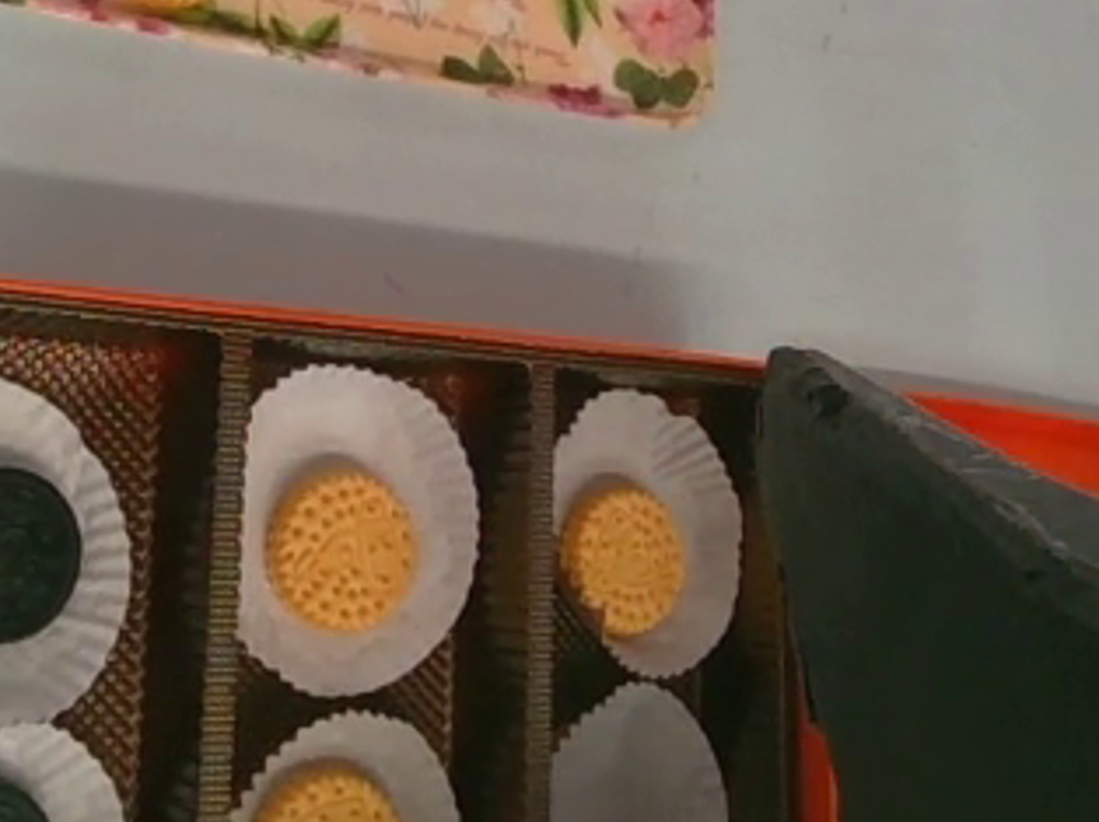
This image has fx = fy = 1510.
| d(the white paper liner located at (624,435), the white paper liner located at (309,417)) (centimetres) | 11.3 |
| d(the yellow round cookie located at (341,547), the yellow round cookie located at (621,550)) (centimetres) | 10.2 |
